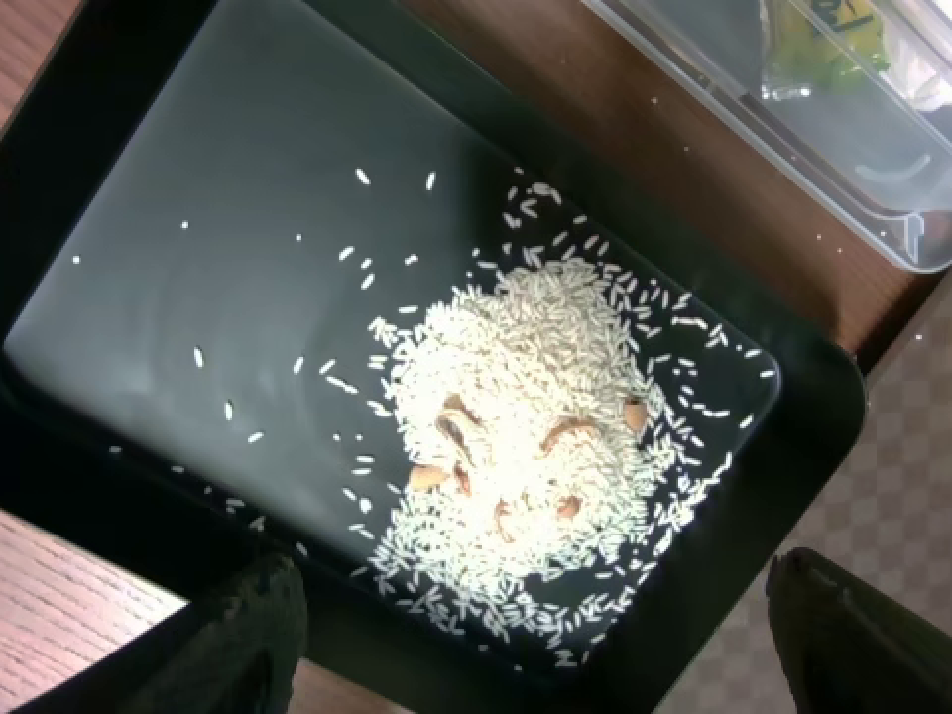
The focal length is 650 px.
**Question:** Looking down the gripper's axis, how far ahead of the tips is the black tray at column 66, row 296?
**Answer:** That'd be 130mm.

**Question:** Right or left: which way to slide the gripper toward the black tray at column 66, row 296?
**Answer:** That's left.

